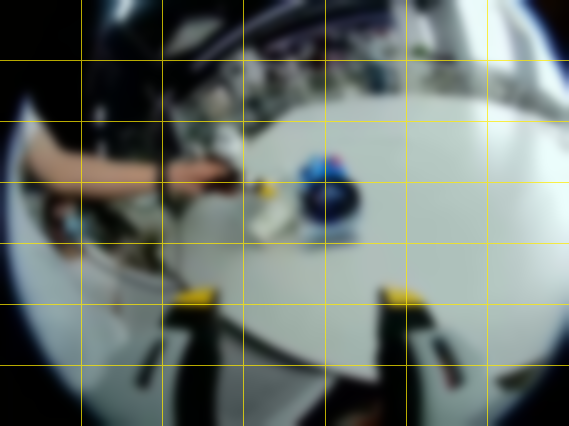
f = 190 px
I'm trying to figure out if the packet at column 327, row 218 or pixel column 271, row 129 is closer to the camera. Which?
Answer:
the packet at column 327, row 218
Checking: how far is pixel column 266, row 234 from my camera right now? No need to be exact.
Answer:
0.35 m
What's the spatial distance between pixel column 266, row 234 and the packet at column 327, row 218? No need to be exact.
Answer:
0.12 m
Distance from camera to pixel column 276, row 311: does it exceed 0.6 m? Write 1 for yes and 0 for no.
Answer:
0
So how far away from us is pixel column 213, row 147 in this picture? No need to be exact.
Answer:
0.34 m
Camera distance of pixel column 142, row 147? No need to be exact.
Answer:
3.67 m
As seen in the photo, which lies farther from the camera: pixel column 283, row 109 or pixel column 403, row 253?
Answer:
pixel column 283, row 109
